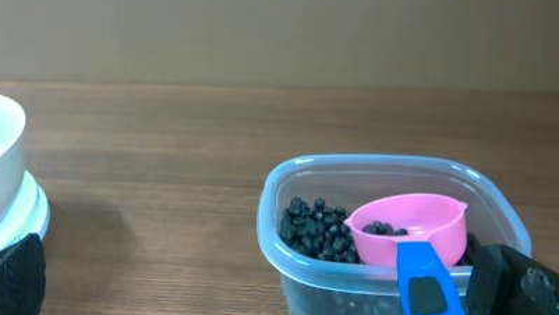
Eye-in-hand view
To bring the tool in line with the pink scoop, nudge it right.
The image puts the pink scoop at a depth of 32.1 cm.
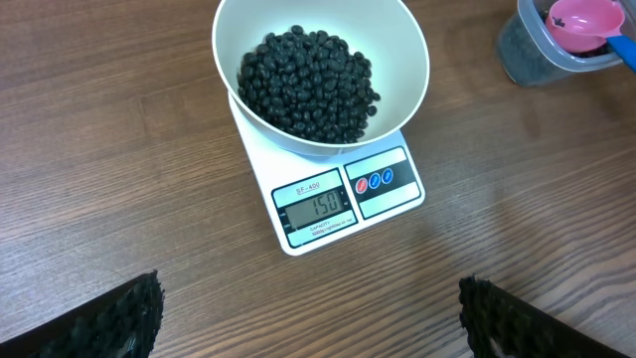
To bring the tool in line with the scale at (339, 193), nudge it right.
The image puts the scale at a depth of 30.0 cm.
